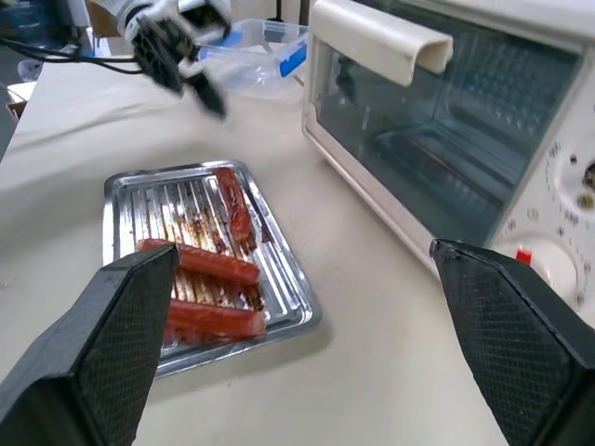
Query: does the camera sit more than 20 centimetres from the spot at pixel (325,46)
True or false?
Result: True
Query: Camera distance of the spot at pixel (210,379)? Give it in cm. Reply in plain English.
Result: In camera coordinates, the spot at pixel (210,379) has a depth of 22.8 centimetres.
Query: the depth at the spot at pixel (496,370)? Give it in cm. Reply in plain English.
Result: The spot at pixel (496,370) lies at roughly 7.2 centimetres from the camera.
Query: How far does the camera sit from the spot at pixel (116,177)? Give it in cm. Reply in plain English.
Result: From the viewpoint of this photo, the spot at pixel (116,177) is 38.2 centimetres away.
